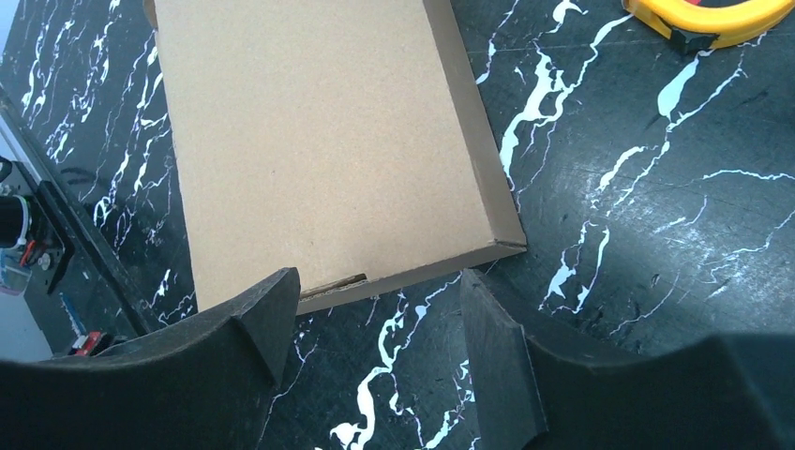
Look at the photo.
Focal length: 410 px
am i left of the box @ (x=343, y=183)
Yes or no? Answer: no
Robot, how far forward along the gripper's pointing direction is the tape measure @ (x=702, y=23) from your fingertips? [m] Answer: 0.085 m
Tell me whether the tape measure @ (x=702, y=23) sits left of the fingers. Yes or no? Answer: no
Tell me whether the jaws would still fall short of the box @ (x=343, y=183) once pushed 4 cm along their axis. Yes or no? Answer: yes
